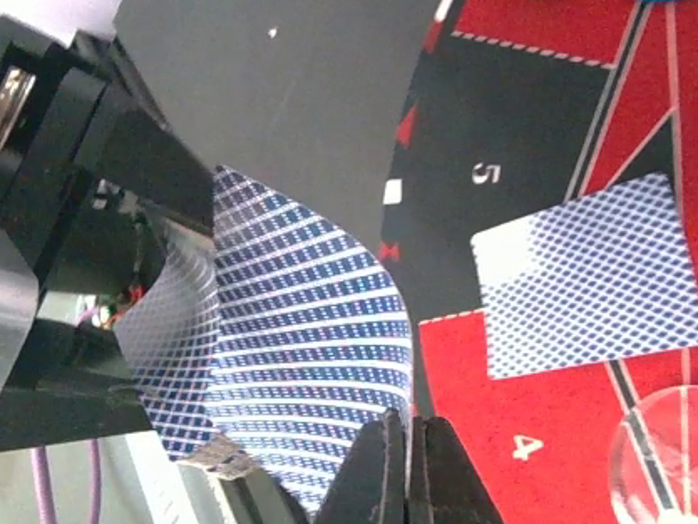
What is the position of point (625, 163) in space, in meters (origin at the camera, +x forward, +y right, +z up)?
(0.239, 0.104, 0.037)

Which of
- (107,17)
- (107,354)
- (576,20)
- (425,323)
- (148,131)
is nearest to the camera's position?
(148,131)

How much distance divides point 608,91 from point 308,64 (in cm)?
19.6

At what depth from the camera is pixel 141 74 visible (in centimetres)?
55.3

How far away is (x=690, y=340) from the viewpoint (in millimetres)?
212

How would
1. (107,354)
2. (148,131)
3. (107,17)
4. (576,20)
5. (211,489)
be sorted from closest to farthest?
1. (148,131)
2. (107,354)
3. (576,20)
4. (211,489)
5. (107,17)

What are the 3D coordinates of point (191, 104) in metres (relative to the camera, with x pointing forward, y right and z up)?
(0.484, -0.116, 0.116)

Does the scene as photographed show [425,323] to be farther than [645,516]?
Yes

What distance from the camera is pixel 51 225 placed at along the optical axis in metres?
0.163

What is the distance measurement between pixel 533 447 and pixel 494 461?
0.062 ft

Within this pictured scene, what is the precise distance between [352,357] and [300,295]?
18mm

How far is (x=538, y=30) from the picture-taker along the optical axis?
10.80 inches

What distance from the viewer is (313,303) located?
0.134 meters

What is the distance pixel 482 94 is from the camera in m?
0.291

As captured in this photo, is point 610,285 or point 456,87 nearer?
point 610,285

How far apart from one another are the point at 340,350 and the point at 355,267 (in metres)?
0.016

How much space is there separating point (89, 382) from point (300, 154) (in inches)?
9.28

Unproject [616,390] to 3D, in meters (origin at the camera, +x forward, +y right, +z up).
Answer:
(0.232, 0.096, -0.046)

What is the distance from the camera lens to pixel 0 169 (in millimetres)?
148

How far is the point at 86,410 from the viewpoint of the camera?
0.168 metres

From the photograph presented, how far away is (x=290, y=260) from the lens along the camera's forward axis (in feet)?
0.459

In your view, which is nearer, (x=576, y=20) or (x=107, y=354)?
(x=107, y=354)
